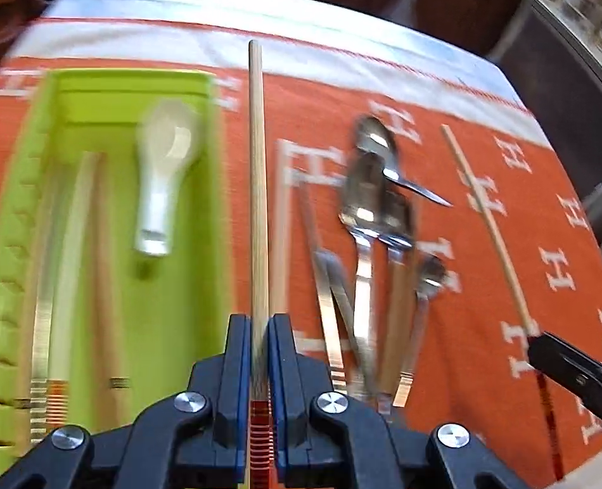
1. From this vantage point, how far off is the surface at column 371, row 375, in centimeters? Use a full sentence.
From where the picture was taken, the surface at column 371, row 375 is about 21.6 centimeters away.
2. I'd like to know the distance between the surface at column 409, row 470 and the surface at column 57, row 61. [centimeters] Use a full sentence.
As the crow flies, the surface at column 409, row 470 to the surface at column 57, row 61 is 37.2 centimeters.
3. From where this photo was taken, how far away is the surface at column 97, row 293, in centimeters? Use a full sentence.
From where the picture was taken, the surface at column 97, row 293 is about 18.8 centimeters away.
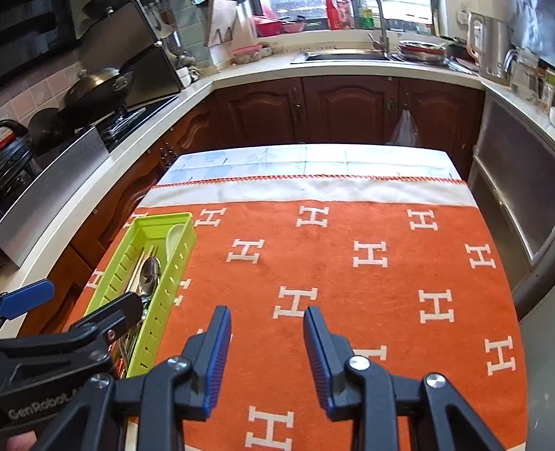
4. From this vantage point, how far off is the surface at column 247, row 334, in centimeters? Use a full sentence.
From where the picture was taken, the surface at column 247, row 334 is about 28.0 centimeters away.
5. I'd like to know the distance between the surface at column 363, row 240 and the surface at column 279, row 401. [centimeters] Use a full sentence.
As the crow flies, the surface at column 363, row 240 to the surface at column 279, row 401 is 23.5 centimeters.
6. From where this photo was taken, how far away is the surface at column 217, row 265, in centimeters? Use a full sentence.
From where the picture was taken, the surface at column 217, row 265 is about 36.0 centimeters away.
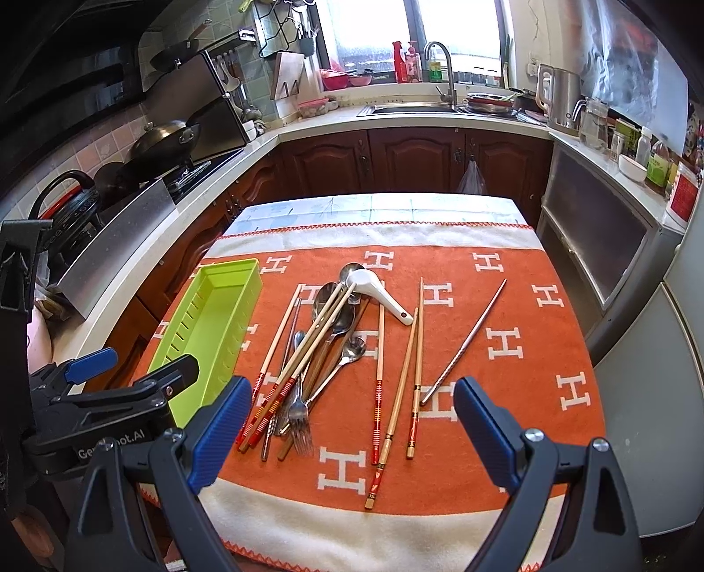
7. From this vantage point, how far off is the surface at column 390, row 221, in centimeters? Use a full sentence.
From where the picture was taken, the surface at column 390, row 221 is about 47.7 centimeters away.
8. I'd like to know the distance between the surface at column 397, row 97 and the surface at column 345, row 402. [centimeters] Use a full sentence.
As the crow flies, the surface at column 397, row 97 to the surface at column 345, row 402 is 147.7 centimeters.
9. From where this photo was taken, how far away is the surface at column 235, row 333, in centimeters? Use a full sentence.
From where the picture was taken, the surface at column 235, row 333 is about 32.2 centimeters away.
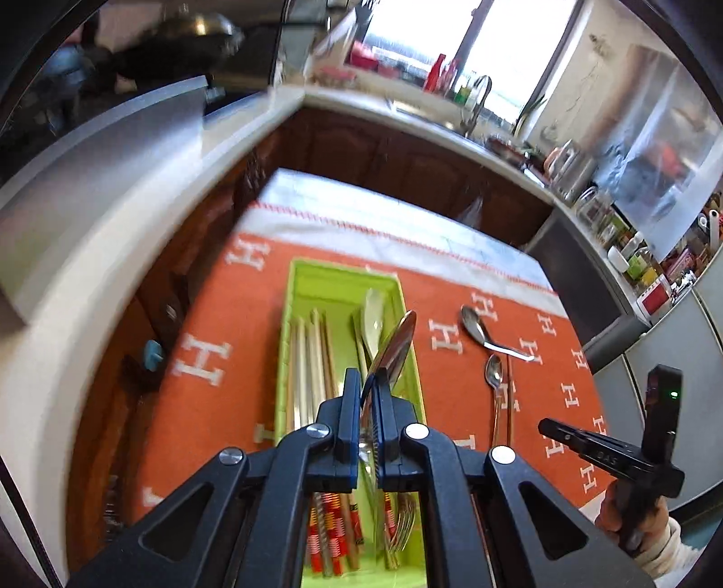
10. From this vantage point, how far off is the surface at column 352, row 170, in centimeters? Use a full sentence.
From where the picture was taken, the surface at column 352, row 170 is about 90.5 centimeters away.
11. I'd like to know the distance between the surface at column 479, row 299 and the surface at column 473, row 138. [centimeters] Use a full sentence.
As the crow flies, the surface at column 479, row 299 to the surface at column 473, row 138 is 113.2 centimeters.
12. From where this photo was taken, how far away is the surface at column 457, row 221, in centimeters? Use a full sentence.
From where the picture was taken, the surface at column 457, row 221 is about 104.1 centimeters away.
